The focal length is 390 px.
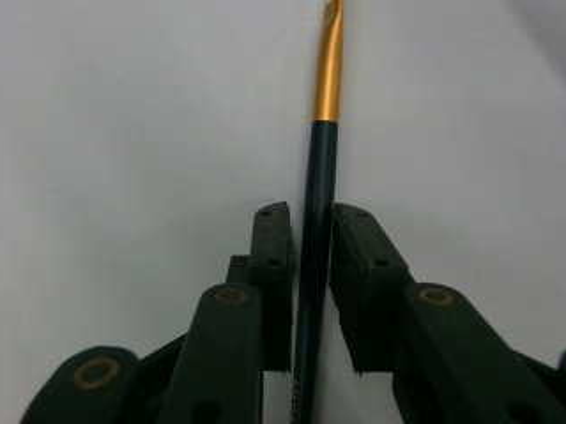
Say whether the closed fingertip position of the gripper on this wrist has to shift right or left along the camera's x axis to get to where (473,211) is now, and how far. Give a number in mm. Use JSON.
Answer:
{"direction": "right", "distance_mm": 47}

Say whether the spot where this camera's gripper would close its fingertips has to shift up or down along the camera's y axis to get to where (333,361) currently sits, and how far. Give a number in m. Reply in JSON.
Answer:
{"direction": "down", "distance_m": 0.036}

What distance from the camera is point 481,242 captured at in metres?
0.110

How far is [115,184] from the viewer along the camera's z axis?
0.365ft

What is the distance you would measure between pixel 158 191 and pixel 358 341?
0.070m

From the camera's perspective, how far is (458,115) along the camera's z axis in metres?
0.112

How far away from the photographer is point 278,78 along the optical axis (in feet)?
0.368

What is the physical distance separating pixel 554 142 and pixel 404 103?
0.147 feet

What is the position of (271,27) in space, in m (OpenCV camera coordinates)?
(-0.003, -0.054, 0.113)

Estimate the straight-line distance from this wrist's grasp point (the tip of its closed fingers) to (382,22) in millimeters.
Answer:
66

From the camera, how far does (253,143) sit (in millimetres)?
112

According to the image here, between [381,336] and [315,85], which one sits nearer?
[381,336]

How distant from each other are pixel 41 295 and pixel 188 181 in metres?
0.054

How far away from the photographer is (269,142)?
0.112 meters

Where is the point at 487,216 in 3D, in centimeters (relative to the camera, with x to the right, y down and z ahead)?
(5.9, 0.1, 11.1)

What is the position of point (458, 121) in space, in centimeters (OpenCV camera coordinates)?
(5.1, -2.6, 11.2)

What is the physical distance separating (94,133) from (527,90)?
12.7cm

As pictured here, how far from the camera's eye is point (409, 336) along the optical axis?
63mm

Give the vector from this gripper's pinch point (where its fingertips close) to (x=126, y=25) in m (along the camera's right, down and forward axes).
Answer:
(-0.054, -0.062, 0.000)

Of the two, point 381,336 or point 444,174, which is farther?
point 444,174

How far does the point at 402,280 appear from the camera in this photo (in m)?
0.070

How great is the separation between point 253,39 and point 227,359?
0.093m

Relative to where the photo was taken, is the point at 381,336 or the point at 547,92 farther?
the point at 547,92

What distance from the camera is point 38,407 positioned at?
4.7cm
